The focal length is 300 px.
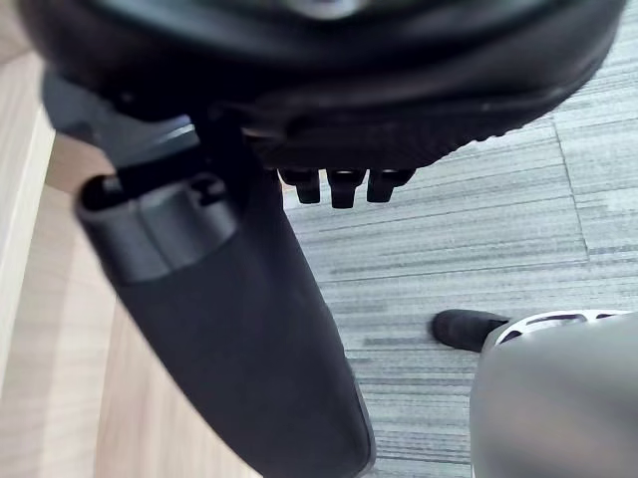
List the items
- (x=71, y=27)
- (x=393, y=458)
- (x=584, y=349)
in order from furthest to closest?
(x=393, y=458), (x=584, y=349), (x=71, y=27)

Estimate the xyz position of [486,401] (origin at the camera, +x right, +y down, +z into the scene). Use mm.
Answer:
(74, 74, 137)

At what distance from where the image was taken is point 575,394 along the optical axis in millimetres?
106

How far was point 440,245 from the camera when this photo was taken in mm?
577

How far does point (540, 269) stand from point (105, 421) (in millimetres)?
883

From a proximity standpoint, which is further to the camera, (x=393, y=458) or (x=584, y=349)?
(x=393, y=458)

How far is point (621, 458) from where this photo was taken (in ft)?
0.290

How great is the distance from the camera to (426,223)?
1.950 ft

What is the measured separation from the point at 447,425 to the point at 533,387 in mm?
470

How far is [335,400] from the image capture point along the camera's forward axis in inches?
3.36

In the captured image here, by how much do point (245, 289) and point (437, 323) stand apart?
542 millimetres

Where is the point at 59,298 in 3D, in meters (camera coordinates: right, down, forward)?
(-0.515, 0.113, 0.578)

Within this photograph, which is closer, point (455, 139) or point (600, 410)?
point (455, 139)

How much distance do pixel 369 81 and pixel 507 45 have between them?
0.067ft

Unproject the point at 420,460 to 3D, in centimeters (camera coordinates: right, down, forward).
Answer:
(15.9, 36.9, 50.0)

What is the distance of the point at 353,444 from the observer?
0.311 feet

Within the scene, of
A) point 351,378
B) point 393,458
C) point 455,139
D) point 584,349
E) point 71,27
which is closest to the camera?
point 71,27

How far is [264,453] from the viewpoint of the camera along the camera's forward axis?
0.081 m

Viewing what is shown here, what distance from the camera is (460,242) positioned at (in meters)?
0.568

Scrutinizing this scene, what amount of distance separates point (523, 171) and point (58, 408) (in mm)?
978

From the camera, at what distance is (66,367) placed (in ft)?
1.887

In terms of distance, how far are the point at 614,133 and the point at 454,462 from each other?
0.629m

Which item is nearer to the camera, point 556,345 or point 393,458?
point 556,345
